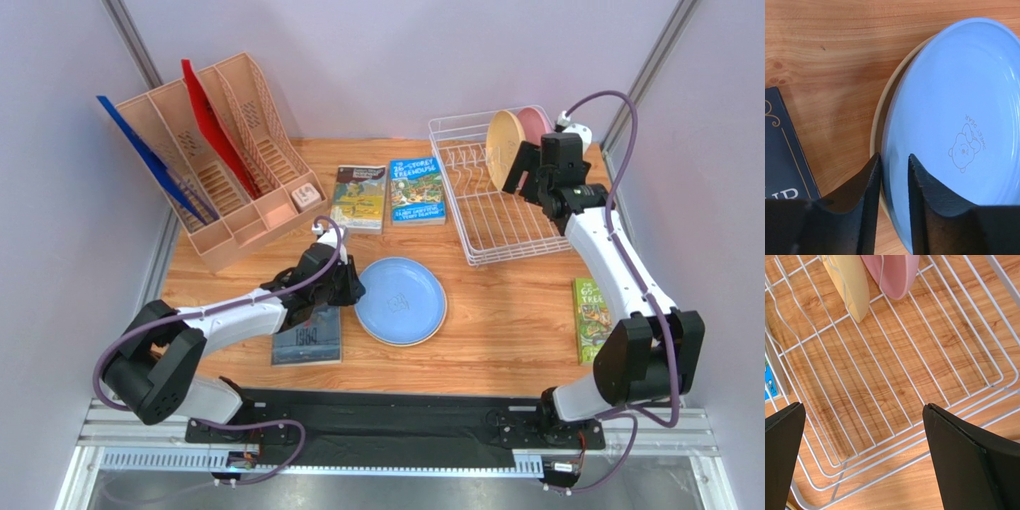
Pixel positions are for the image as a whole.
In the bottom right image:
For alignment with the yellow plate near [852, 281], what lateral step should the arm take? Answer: Left: 1.0 centimetres
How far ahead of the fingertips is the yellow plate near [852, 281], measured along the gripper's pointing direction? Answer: 13.3 centimetres
